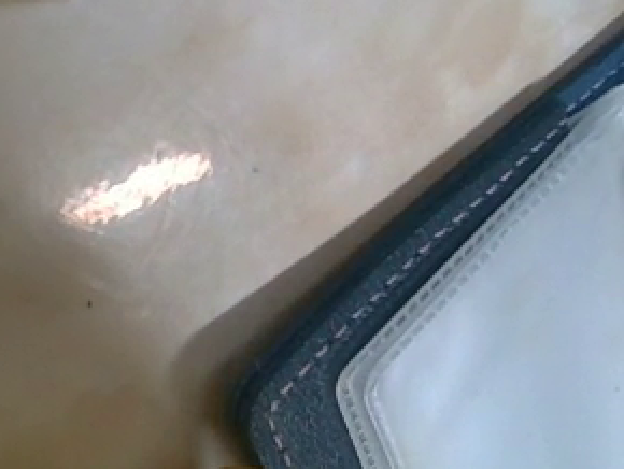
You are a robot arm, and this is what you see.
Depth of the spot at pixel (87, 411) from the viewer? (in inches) 3.2 inches
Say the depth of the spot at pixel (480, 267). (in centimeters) 10.6 centimeters
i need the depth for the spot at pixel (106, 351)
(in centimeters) 7.9 centimeters
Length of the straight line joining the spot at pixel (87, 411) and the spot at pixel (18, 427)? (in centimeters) 0.7 centimeters
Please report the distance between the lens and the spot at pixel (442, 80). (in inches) 3.9 inches
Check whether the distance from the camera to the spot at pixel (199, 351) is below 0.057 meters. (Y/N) N
